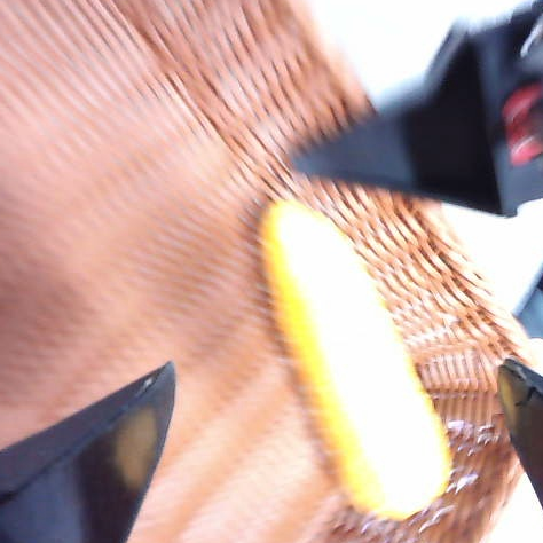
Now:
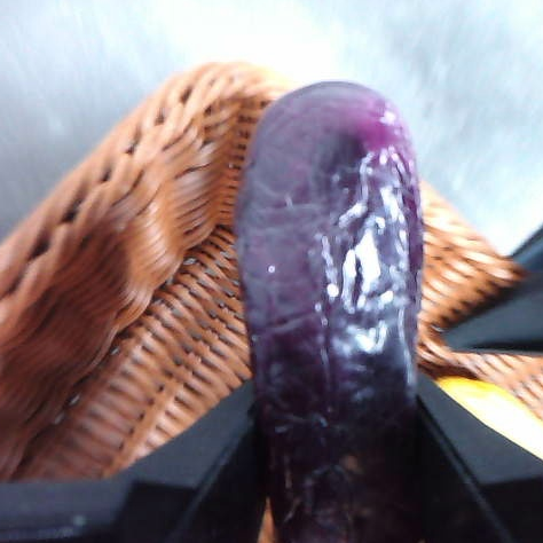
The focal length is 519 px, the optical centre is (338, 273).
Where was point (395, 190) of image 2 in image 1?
moved
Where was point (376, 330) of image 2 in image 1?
moved
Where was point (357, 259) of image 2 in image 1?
moved
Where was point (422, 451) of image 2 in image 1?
on the gripper
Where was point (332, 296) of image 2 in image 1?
moved
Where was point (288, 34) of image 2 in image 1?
out of view
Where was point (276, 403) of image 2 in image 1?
moved
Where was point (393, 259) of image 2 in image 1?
moved
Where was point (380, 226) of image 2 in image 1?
moved
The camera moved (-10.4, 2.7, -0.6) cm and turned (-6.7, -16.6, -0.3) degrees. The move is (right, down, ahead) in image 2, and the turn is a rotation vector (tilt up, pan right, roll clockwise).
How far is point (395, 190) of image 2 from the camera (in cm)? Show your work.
In image 1: it moved, so can't triangulate
Estimated depth: about 8.0 cm
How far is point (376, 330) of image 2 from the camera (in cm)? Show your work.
In image 1: it moved, so can't triangulate
Estimated depth: about 8.2 cm
